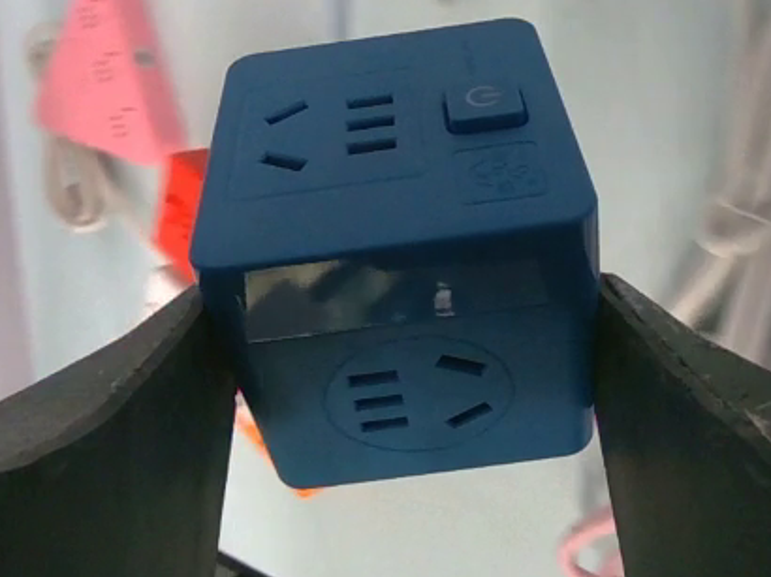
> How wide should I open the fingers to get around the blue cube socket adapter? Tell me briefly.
Just about 5.6 centimeters.
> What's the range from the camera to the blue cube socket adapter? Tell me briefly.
Roughly 11.0 centimeters.
